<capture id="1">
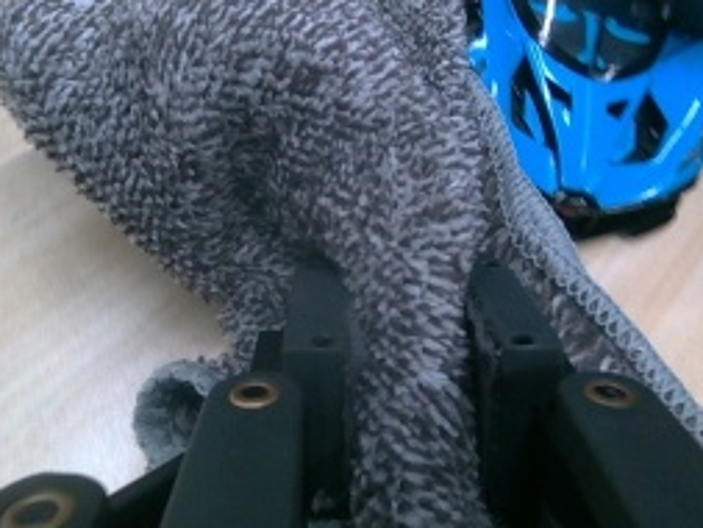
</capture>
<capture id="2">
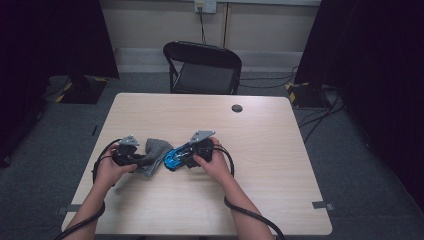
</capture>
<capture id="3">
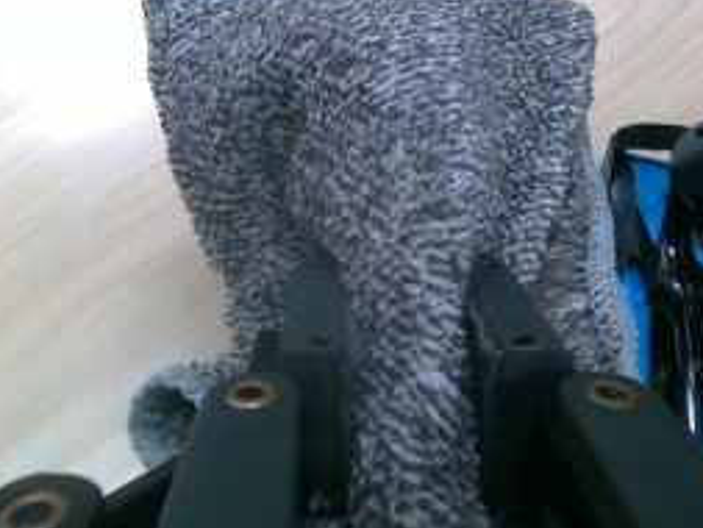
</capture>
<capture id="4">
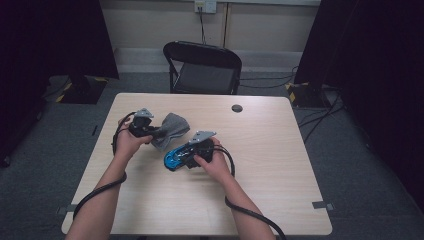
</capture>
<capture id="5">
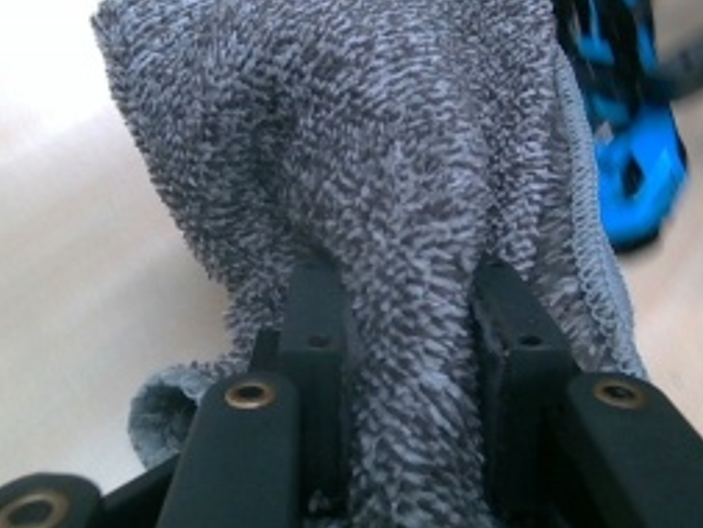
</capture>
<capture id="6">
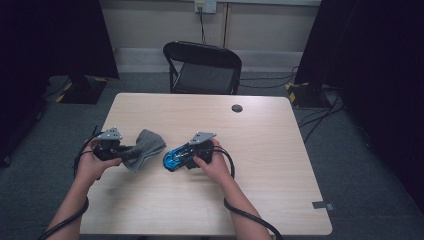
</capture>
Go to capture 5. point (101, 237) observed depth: 7.3 inches
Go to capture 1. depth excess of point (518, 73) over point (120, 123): 1.7 inches
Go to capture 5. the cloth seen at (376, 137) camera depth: 3.2 inches
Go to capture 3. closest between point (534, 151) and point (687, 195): Point (534, 151)
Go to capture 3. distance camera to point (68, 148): 7.9 inches
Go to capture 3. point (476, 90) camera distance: 3.5 inches
